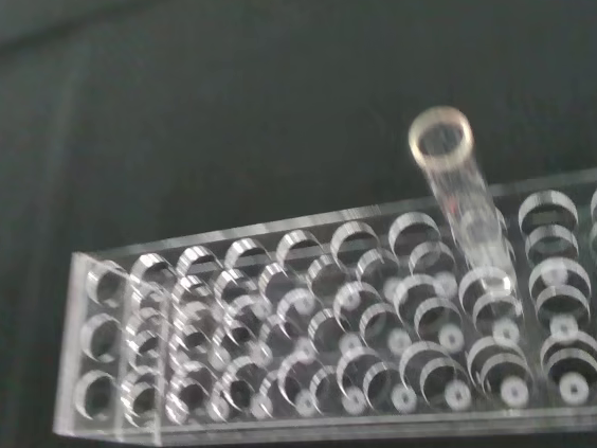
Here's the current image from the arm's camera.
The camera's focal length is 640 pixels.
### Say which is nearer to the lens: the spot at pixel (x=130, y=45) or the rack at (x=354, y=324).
rack at (x=354, y=324)

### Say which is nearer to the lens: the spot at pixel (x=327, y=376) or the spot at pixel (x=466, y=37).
spot at pixel (x=327, y=376)

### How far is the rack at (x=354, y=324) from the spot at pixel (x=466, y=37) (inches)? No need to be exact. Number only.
6

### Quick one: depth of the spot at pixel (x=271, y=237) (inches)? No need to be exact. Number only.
13

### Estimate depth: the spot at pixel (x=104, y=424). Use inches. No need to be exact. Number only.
13

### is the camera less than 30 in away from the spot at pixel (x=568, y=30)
yes

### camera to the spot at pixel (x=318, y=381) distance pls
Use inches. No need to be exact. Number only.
12

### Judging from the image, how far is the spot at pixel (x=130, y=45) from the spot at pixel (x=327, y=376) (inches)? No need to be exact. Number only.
11

